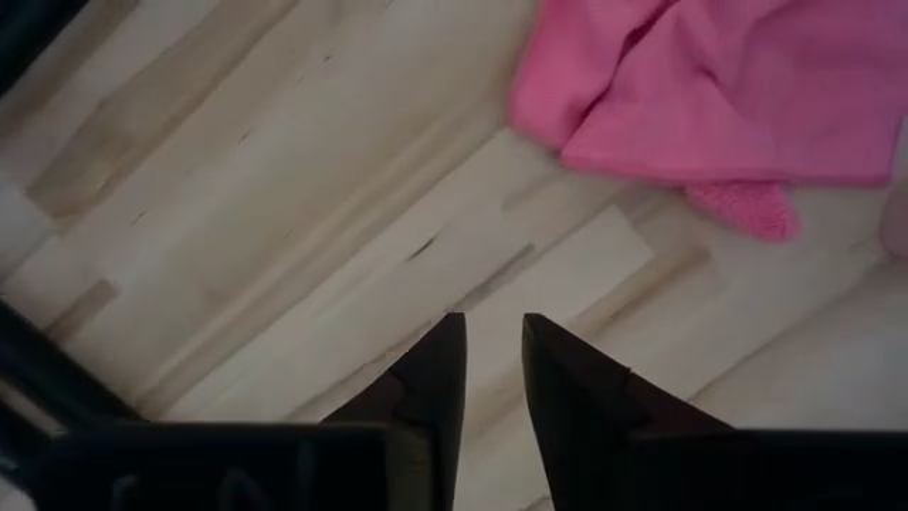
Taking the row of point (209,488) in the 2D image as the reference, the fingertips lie above it.
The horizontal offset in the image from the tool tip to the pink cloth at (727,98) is 4.7 inches to the right.
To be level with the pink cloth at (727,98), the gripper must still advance 5.4 inches.
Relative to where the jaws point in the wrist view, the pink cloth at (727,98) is 2.1 inches up.
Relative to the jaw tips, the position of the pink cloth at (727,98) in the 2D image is higher.
